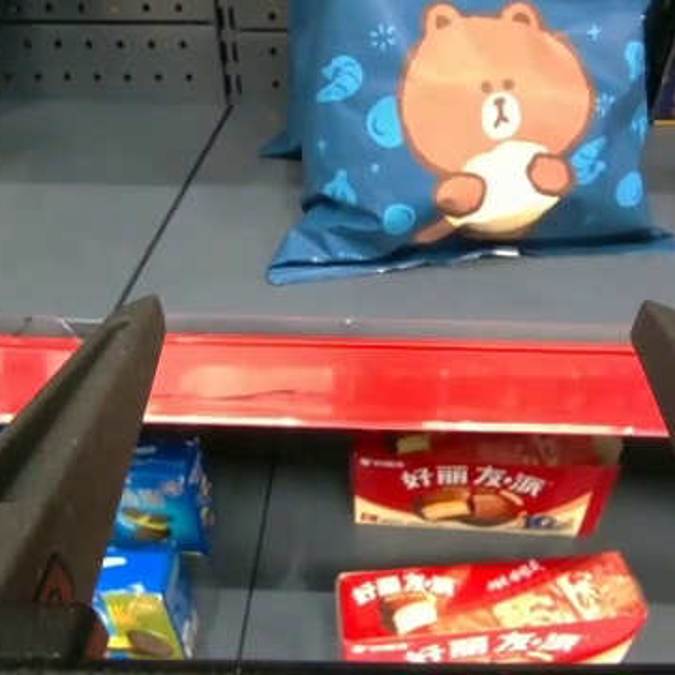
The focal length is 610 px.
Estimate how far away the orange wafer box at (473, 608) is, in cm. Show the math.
Actual size ≈ 24.3 cm
Endpoints: (338, 608), (645, 608)
Size in pixels = 645 - 338 = 307 px
Depth = focal length * actual size / size in pixels = 610 * 24.3 / 307 = 48.3 cm
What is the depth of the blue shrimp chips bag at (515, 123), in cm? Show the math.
Actual size ≈ 15.8 cm
Endpoints: (302, 142), (646, 112)
Size in pixels = sqrt((646 - 302)^2 + (142 - 112)^2) = 345 px
Depth = focal length * actual size / size in pixels = 610 * 15.8 / 345 = 27.9 cm
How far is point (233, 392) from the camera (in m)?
0.275
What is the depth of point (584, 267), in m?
0.296
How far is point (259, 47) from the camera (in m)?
0.474
